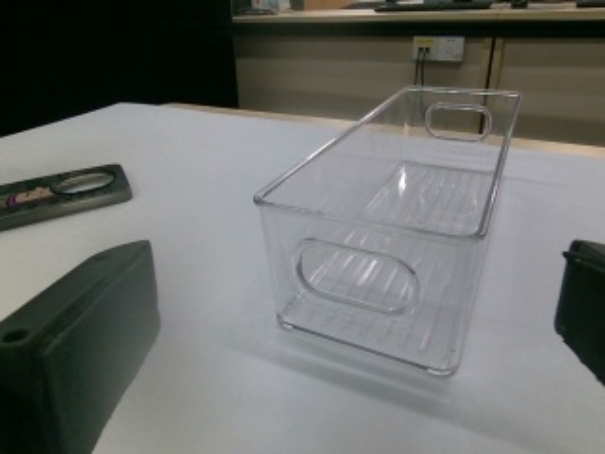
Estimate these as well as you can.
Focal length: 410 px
> So how far away from us is the spot at pixel (475, 55) in this picture, in mm? A rough figure will do. Tell me briefly.
1358 millimeters from the camera.
> what's the gap in depth from the spot at pixel (163, 282) to the spot at pixel (416, 80)
[mm] A rough figure will do. Tell me briefly.
It's 1218 millimeters farther away.
> If you measured from the camera, how much farther would the spot at pixel (17, 263) be than the spot at pixel (490, 384), in mm? A rough figure will do. Tell me briefly.
Looks like 114 millimeters.
> Depth of the spot at pixel (86, 398) from the viewer, in mm? A rough figure will do. Tell me briefly.
The spot at pixel (86, 398) sits about 63 millimeters away.
> Depth reading at the spot at pixel (14, 33), in mm? A rough figure will do. Tell me briefly.
Around 837 millimeters.
> Now find how far the spot at pixel (14, 33) is from the spot at pixel (475, 55). [mm] A rough figure will do. Tell me briefly.
About 1286 millimeters, straight-line.
